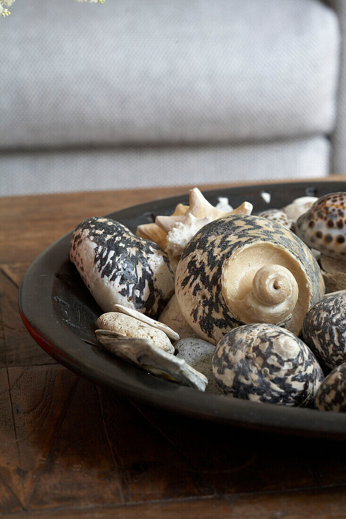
At what distance from the camera does the clam shell at <151, 358> appear? -> 387 mm.
how wide the seashell at <245, 276> is? -> 86 mm.
Can you estimate how long the clam shell at <151, 358> is? -> 62 mm.
Looking at the black and white mottled shell at <213, 263>, how wide is it? -> 81 mm.
